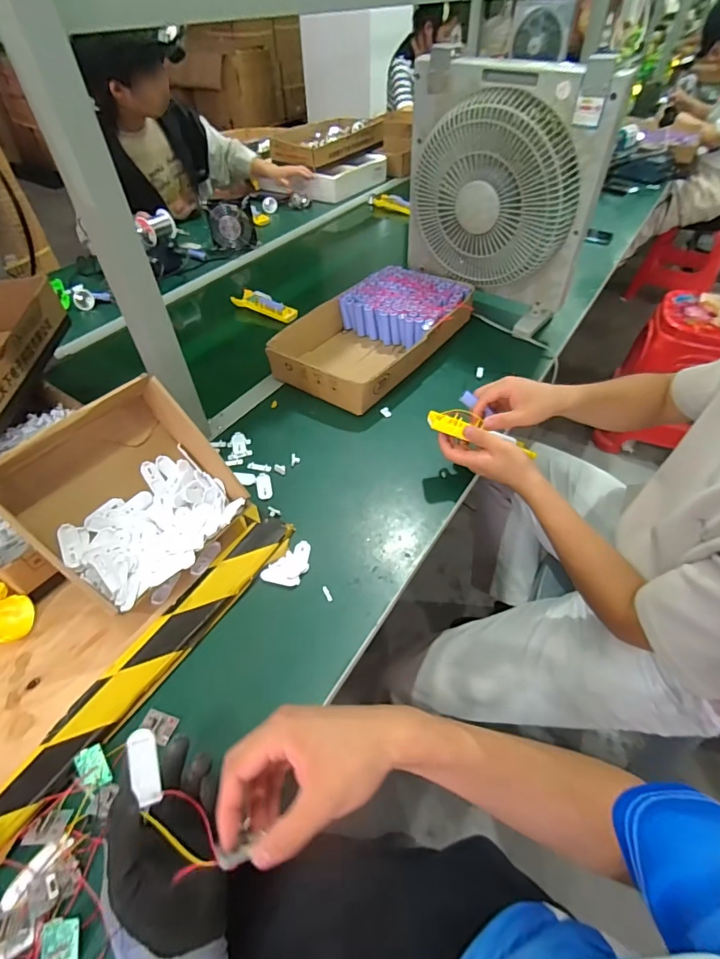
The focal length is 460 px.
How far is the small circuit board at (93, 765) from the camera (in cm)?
43.2
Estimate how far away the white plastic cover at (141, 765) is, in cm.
38.0
